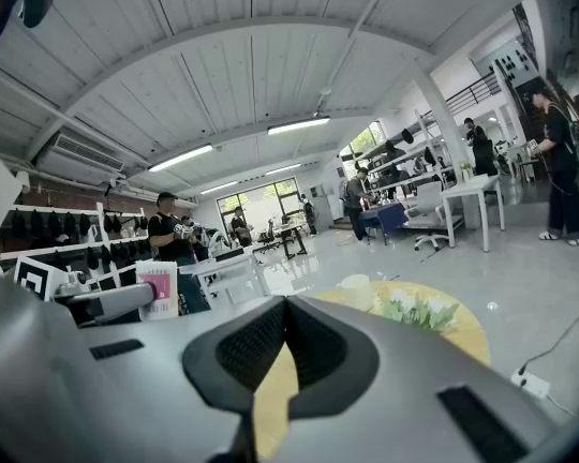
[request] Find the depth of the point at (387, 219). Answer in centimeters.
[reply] ~255.0 centimeters.
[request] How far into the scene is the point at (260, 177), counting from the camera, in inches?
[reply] ~183.4 inches.
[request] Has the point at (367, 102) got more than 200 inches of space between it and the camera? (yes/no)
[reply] No.
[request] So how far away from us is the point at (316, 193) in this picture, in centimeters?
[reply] ~518.3 centimeters.
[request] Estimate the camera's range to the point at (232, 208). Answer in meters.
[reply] ~4.555 meters.
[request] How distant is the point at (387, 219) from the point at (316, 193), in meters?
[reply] ~2.944 meters.
